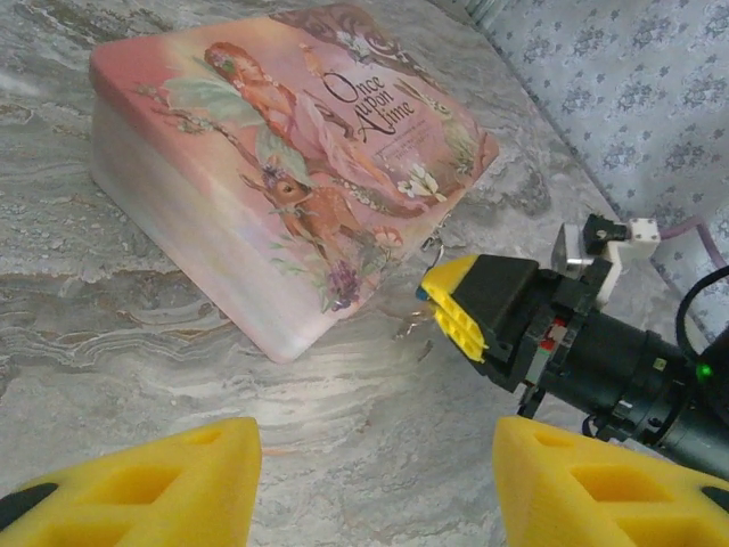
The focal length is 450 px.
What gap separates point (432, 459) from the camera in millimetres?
291

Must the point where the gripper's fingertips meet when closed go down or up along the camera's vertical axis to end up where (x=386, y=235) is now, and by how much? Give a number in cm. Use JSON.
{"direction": "up", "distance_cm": 5.6}

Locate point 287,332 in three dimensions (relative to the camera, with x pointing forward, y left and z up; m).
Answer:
(0.239, 0.040, -0.031)

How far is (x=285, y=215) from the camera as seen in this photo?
220 mm

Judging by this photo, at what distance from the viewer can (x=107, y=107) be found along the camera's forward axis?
8.57 inches

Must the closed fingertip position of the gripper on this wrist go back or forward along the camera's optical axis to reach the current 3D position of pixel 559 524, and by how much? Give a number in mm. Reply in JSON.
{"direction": "back", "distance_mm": 30}

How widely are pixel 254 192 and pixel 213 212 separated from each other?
0.023 metres

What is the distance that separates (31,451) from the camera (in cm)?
19.2

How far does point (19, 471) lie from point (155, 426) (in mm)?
54

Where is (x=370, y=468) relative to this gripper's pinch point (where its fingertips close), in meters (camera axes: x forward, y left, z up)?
(0.174, -0.003, -0.082)

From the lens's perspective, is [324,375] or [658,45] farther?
[658,45]

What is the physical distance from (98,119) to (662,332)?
0.618 m

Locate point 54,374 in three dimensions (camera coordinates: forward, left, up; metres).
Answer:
(0.210, 0.146, -0.048)

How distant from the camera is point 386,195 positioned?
0.855ft

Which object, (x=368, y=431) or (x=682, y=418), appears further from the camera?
(x=368, y=431)

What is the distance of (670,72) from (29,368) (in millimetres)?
782

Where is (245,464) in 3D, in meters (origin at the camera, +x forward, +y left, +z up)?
(0.086, 0.023, -0.037)

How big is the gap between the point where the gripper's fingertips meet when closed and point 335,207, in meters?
0.161

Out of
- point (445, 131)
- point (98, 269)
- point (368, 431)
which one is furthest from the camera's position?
point (445, 131)

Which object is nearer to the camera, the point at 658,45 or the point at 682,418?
the point at 682,418

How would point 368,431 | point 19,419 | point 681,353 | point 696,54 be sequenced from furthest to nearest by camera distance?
point 696,54 → point 368,431 → point 681,353 → point 19,419

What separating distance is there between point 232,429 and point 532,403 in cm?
22.2

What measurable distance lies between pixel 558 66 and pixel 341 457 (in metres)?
0.726

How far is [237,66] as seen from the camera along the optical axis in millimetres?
251

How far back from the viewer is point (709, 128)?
1.944 feet

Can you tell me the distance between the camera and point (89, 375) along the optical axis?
0.712 feet

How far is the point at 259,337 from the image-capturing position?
0.261 m
